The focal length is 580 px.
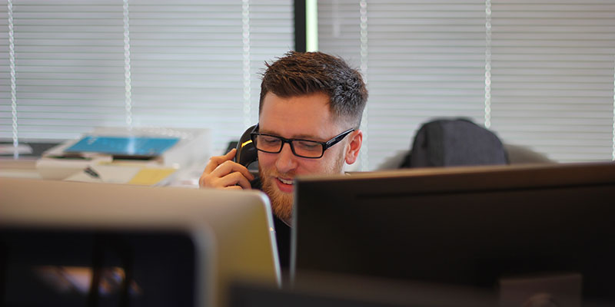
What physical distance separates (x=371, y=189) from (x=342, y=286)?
0.27m

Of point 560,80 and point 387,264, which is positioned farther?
point 560,80

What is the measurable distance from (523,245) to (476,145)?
1564 millimetres

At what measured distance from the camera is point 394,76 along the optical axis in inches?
122

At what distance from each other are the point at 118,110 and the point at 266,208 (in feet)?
8.76

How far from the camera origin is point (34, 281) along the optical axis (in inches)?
25.8

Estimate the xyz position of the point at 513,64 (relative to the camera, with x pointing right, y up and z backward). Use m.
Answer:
(1.08, 0.47, -3.05)

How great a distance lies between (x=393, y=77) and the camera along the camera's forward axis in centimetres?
310

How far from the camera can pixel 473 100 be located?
309cm

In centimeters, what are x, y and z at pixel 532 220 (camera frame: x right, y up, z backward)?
(33, -10, -84)

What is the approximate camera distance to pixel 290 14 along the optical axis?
10.0ft

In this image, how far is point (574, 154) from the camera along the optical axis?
3.10m

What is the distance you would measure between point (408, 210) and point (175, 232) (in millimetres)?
369

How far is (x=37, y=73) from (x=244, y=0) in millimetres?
1224

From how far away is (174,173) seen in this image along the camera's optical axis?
2389 mm

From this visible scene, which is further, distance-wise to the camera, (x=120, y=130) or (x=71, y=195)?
(x=120, y=130)

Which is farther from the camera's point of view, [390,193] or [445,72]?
[445,72]

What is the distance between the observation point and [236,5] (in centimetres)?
307

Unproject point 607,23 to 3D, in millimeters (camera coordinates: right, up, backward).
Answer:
(1557, 676, -3012)

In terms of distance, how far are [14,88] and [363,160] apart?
1971mm

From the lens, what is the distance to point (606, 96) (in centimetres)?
305
